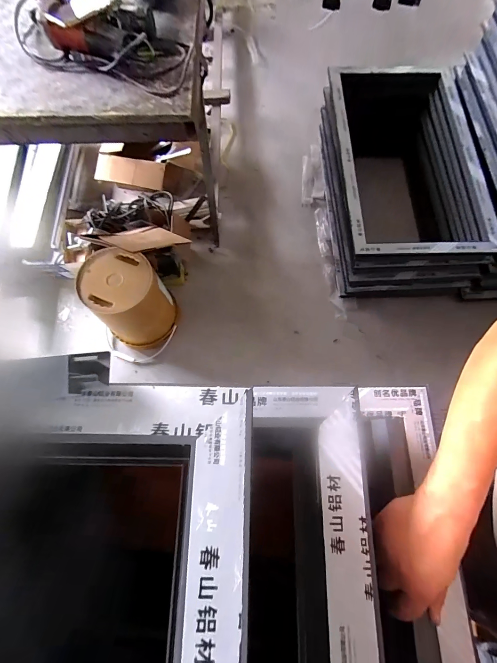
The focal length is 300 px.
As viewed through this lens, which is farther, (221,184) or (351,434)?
(221,184)

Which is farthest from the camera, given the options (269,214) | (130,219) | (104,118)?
(269,214)

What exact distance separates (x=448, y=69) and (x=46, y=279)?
6.639 ft

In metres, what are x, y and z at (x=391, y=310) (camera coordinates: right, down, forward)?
(0.657, -0.089, 1.343)

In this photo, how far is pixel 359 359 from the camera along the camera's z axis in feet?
4.31

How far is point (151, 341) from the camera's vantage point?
1.27 meters

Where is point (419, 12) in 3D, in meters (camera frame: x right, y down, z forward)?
(1.070, -1.962, 1.983)

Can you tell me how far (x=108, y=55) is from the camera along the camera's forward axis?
2.525 ft

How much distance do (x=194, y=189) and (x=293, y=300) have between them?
2.748ft

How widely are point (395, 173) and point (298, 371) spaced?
4.327 ft

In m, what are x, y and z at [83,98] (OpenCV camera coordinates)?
(-0.381, -0.535, 0.754)

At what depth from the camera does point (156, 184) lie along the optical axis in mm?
1579

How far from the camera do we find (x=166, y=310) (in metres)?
1.29

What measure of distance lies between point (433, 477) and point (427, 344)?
1.12 meters

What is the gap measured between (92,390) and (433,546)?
37.6cm

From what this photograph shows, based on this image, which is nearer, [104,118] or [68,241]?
[104,118]

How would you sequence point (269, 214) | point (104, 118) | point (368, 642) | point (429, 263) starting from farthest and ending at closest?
1. point (269, 214)
2. point (429, 263)
3. point (104, 118)
4. point (368, 642)

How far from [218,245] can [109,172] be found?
23.60 inches

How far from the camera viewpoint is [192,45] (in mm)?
814

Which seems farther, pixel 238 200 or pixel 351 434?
pixel 238 200

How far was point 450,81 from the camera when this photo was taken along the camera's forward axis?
1331 mm

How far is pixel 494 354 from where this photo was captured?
327mm

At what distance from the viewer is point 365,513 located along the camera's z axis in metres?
0.28
